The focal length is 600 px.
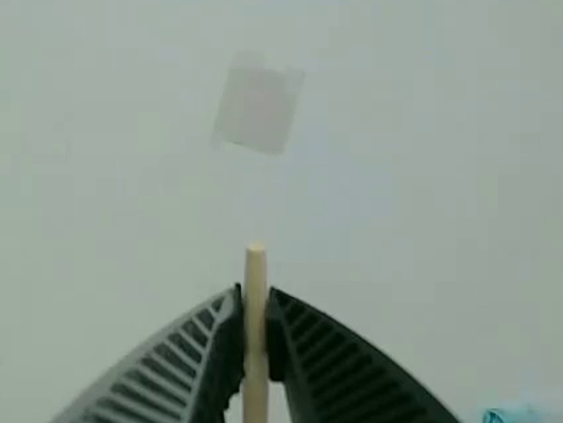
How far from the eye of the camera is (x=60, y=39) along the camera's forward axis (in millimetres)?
327

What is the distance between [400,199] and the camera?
17.04 inches

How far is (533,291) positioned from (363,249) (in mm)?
153

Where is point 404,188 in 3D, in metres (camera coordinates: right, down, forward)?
(0.089, -0.016, 0.431)

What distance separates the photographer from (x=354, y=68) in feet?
1.300

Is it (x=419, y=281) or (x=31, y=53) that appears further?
(x=419, y=281)

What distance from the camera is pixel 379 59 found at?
39.8 centimetres

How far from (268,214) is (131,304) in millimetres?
108

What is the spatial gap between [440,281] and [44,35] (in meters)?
0.319

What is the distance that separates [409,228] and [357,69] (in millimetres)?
124

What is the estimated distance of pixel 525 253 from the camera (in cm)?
46.9

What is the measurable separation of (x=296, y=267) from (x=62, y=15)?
0.711ft

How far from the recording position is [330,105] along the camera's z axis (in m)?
0.401

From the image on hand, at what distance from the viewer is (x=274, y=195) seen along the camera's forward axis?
0.409 m

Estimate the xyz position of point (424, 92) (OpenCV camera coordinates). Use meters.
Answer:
(0.100, -0.083, 0.415)

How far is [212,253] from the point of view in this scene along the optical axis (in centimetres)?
40.9

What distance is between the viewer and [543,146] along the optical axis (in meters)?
0.451

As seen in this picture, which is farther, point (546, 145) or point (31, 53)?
point (546, 145)

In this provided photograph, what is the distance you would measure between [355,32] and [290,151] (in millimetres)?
89

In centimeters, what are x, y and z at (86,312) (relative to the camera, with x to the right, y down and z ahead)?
(-12.7, 6.5, 40.0)
